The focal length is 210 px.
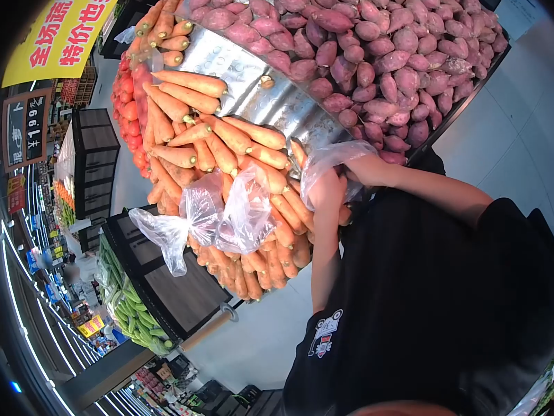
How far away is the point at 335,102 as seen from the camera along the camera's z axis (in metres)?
0.44

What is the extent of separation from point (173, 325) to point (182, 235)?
162.0 centimetres

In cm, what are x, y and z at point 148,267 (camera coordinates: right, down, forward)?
(-128.3, 56.7, 177.0)

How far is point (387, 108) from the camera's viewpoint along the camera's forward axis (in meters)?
0.38

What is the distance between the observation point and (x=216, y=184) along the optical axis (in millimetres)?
501

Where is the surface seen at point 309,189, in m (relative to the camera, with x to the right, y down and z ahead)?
(0.074, -0.042, 0.484)

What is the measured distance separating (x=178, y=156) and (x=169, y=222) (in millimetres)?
164

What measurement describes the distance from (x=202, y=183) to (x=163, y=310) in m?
1.71

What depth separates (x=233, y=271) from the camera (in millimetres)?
733

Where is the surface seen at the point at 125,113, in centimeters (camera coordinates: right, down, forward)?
(-52.8, -33.1, 54.4)

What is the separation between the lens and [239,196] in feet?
1.38

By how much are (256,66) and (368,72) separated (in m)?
0.26

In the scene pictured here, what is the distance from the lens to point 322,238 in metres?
0.47

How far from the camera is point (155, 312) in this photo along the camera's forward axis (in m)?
1.53

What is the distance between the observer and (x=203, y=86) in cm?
43.1

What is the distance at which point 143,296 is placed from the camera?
5.118 ft

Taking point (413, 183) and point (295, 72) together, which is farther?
point (295, 72)

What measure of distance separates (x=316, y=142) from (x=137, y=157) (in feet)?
2.66

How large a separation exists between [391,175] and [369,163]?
57mm
